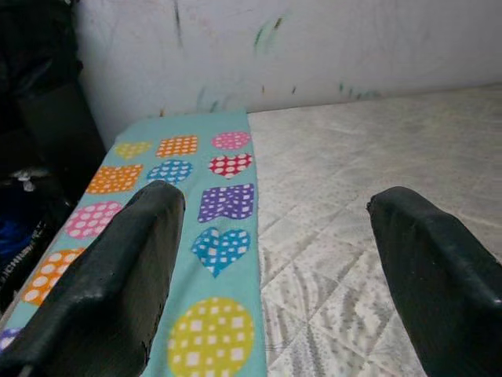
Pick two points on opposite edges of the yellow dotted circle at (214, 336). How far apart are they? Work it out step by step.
Real span ≈ 13.0 cm
Opposite edges: (170, 336), (253, 336)
Span in pixels = 253 - 170 = 83 px
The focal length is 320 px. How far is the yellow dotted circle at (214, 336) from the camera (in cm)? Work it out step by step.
Distance from the camera = focal length × real span / span in pixels = 320 × 13.0 / 83 = 50.1 cm
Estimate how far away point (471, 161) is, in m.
0.838
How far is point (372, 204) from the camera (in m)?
0.106
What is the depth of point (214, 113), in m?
1.270
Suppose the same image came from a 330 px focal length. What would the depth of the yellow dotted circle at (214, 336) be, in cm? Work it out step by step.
Distance from the camera = focal length × real span / span in pixels = 330 × 13.0 / 83 = 51.7 cm
